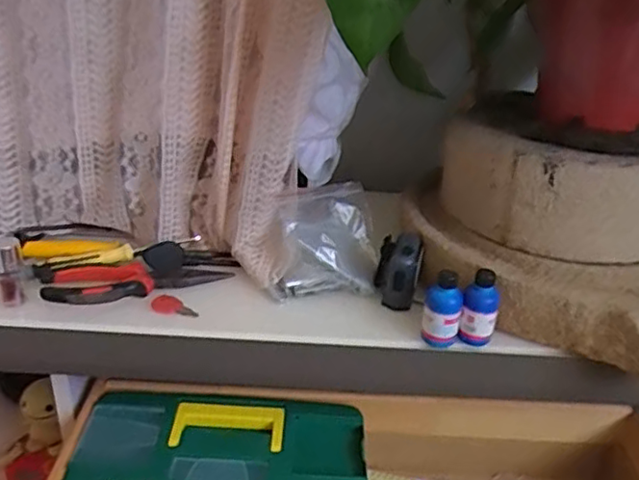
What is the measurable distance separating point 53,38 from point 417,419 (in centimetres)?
48.5

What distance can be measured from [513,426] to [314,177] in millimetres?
327

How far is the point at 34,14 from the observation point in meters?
0.513

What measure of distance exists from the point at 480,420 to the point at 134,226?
401 millimetres

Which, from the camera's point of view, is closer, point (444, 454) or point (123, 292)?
point (123, 292)

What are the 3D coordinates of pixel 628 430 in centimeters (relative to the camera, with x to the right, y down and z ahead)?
(30.5, 18.7, 59.7)

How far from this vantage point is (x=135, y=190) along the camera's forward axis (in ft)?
1.850

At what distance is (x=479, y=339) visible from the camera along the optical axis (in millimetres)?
487

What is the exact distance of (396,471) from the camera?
2.095 feet

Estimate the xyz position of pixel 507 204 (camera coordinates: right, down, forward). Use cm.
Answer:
(15.3, -2.9, 49.5)

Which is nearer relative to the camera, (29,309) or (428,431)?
(29,309)

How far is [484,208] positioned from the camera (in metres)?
0.514

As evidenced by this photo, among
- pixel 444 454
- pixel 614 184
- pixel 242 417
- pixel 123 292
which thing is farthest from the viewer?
pixel 444 454

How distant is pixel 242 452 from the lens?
1.743 feet

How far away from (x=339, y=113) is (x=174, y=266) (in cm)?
20.1

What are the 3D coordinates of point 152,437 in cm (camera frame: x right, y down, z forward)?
(-14.7, 17.3, 53.6)

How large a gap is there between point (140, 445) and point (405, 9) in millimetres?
410

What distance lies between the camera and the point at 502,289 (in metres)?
0.483

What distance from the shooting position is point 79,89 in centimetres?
53.2

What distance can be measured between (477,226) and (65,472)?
0.401 m

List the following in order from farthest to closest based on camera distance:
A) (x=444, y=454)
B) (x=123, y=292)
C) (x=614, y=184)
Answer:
(x=444, y=454), (x=123, y=292), (x=614, y=184)

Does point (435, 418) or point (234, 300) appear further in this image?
point (435, 418)

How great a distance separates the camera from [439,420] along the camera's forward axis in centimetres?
62.0
